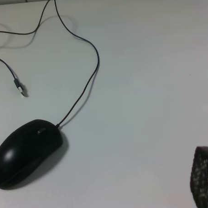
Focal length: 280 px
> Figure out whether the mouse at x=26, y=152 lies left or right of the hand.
My answer: left.
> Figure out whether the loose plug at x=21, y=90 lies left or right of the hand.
My answer: left.
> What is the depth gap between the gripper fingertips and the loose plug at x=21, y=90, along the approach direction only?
34.5cm ahead.
